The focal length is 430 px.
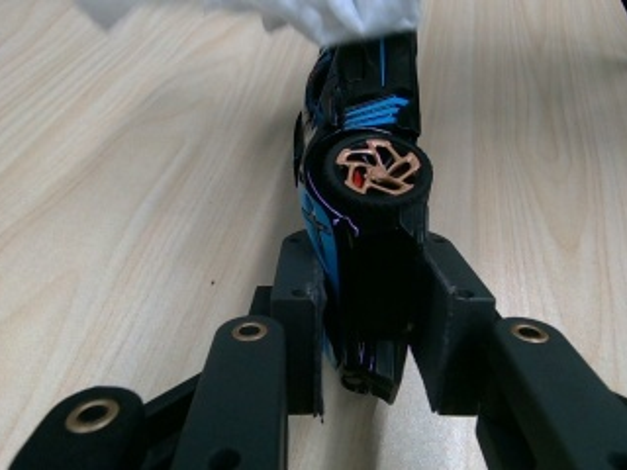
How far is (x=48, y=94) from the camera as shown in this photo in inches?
7.99

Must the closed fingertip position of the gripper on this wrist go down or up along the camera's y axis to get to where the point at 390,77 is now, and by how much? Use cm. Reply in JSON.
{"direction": "up", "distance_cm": 3.9}

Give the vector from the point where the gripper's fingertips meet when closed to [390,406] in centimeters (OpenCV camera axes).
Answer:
(0.9, 4.1, 0.6)

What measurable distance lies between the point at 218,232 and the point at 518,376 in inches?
4.64

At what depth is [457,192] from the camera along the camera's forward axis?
0.173 metres

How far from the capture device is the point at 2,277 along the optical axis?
142 mm

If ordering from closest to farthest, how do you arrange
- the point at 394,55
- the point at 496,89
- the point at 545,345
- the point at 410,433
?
1. the point at 545,345
2. the point at 394,55
3. the point at 410,433
4. the point at 496,89

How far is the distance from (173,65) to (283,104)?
6.6 centimetres

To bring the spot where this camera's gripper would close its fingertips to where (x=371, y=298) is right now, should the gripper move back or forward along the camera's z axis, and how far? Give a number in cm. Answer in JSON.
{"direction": "back", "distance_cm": 3.6}

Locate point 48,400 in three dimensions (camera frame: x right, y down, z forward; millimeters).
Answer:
(-73, 46, 118)

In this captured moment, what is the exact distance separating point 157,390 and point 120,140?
0.114 m

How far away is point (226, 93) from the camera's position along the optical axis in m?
0.209

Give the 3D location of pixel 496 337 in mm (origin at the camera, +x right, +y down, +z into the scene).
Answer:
(30, 17, 68)

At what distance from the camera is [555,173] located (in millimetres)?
182

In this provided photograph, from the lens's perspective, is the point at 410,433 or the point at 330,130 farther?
the point at 410,433

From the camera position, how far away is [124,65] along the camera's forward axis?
221 mm

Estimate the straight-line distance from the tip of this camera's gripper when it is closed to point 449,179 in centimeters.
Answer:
8.4

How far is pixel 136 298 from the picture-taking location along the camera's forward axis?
0.138m

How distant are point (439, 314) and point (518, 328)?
13 millimetres

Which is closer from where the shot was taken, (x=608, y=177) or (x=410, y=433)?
(x=410, y=433)

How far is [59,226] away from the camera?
15.6 centimetres

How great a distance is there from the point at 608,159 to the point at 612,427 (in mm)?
181

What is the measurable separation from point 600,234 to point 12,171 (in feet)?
0.765

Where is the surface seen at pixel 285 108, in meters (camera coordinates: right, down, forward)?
(-0.013, -0.060, 0.202)

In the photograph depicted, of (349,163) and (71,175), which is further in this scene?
(71,175)

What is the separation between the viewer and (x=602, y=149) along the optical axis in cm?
19.3

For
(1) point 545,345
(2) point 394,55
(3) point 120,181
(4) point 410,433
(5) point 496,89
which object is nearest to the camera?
(1) point 545,345
